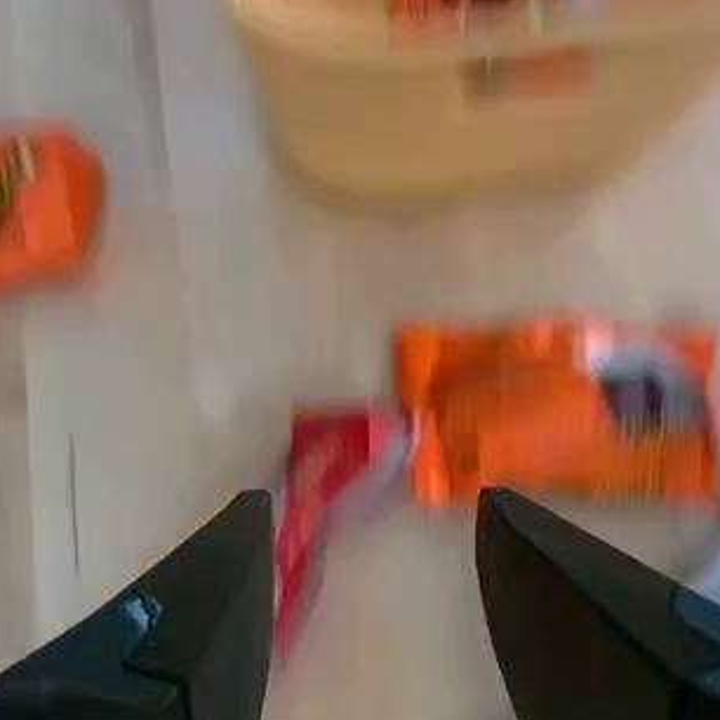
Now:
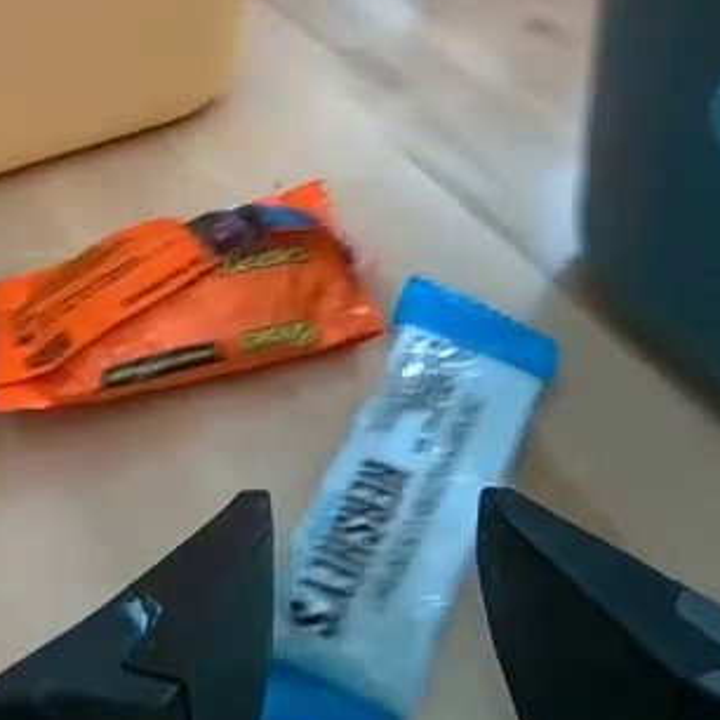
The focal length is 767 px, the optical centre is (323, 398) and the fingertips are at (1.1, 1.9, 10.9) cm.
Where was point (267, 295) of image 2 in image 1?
[632, 447]
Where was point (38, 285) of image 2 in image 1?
[447, 365]
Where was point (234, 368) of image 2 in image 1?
[591, 501]
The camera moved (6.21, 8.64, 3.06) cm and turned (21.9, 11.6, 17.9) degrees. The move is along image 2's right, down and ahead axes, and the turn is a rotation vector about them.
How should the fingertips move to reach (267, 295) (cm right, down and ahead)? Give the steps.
Match in image 1: (632, 447)
Lens distortion: small
Corrected for the turn = (632, 447) rotated by (-21.9, -11.6, -17.9) degrees = (527, 667)
Parallax in y = 667 − 295 = 372 px
Pixels from centre = 667 − 398 = 269 px
Depth = (focal length × move down − pixels from centre × move ahead) / parallax = (767 × 8.64 − 269 × 3.06) / 372 = (6626.88 − 823.14) / 372 = 5803.74 / 372 = 15.6 cm
Right of the camera = (x − centre x) × depth / focal length = (267 − 323) × 15.6 / 767 = -1.1 cm
Down from the camera = (y − centre y) × depth / focal length = (295 − 398) × 15.6 / 767 = -2.1 cm
Offset = (right, down, depth) − fingertips = (-1.1, -2.1, 15.6) − (1.1, 1.9, 10.9) = (-2.2, -4.0, 4.7) cm
Between the fingers? no
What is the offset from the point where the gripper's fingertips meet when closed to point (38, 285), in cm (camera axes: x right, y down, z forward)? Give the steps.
Match in image 1: (447, 365)
Lens distortion: small
Corrected for the turn = (447, 365) rotated by (-21.9, -11.6, -17.9) degrees = (324, 649)
Parallax in y = 649 − 285 = 364 px
Pixels from centre = 649 − 398 = 251 px
Depth = (focal length × move down − pixels from centre × move ahead) / parallax = (767 × 8.64 − 251 × 3.06) / 364 = (6626.88 − 768.06) / 364 = 5858.82 / 364 = 16.1 cm
Right of the camera = (x − centre x) × depth / focal length = (38 − 323) × 16.1 / 767 = -6.0 cm
Down from the camera = (y − centre y) × depth / focal length = (285 − 398) × 16.1 / 767 = -2.4 cm
Offset = (right, down, depth) − fingertips = (-6.0, -2.4, 16.1) − (1.1, 1.9, 10.9) = (-7.1, -4.3, 5.2) cm
Between the fingers? no
